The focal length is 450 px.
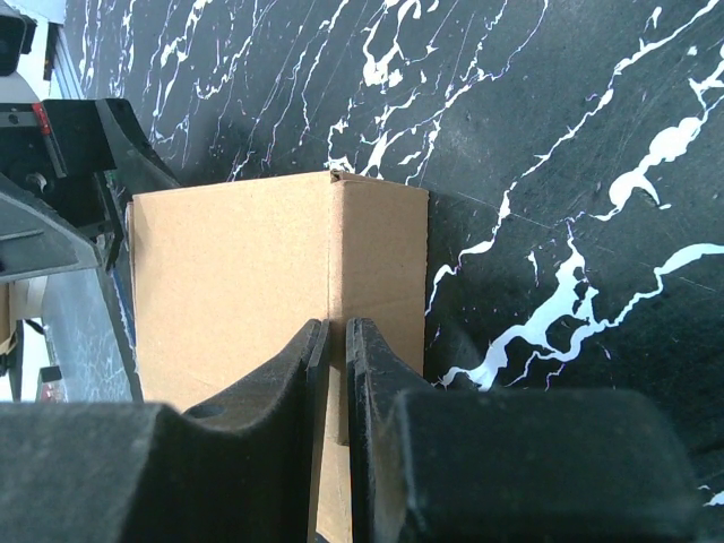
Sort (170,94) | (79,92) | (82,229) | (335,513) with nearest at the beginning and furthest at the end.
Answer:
(335,513) < (82,229) < (170,94) < (79,92)

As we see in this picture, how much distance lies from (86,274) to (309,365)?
24.52 inches

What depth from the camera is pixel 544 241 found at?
147 mm

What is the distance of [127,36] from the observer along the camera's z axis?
1.412 feet

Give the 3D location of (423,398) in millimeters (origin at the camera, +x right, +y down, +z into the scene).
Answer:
(5, 10, 36)

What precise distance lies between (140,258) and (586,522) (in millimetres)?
272

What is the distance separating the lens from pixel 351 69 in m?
0.208

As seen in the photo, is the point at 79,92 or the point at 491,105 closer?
the point at 491,105

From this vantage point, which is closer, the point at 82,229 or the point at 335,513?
the point at 335,513

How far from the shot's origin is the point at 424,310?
0.609ft

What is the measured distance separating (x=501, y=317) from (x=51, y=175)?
1.014 ft

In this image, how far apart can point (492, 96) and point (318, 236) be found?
8.0cm

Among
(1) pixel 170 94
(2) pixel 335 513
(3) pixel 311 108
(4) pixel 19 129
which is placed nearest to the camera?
(2) pixel 335 513

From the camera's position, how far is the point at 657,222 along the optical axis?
0.124 metres

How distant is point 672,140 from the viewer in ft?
0.394

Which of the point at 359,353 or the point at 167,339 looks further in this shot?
the point at 167,339

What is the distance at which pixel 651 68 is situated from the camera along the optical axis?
0.123m

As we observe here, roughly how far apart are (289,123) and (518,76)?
13.5 centimetres

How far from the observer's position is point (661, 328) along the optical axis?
0.409 feet

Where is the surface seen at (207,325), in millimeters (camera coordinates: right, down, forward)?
(-73, 23, 209)

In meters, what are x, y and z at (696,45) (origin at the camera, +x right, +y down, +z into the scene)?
(0.087, -0.060, 0.115)

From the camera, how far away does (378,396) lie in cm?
7.6

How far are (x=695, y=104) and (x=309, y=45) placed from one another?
0.584ft
